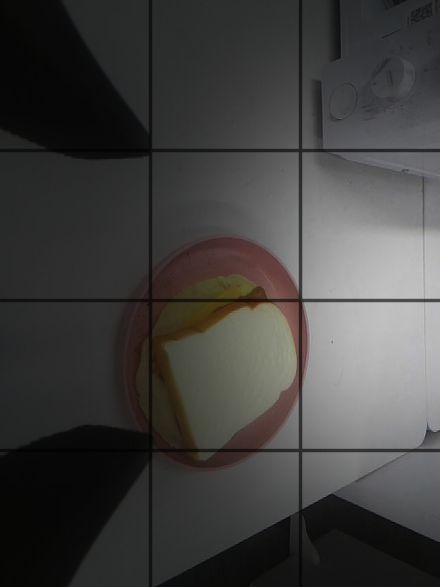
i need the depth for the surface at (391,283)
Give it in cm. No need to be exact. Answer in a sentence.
It's 63 cm away.
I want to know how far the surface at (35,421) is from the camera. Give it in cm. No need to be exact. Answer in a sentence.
It's 34 cm away.
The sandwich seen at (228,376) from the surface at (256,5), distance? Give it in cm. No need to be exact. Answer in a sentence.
The distance is about 37 cm.
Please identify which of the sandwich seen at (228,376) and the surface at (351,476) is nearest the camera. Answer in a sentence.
The nearer one is the sandwich seen at (228,376).
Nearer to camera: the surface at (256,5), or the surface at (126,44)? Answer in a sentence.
The surface at (126,44) is closer.
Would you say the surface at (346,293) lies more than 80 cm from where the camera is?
no
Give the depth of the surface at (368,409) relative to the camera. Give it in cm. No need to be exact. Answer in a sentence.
I'd say 60 cm.
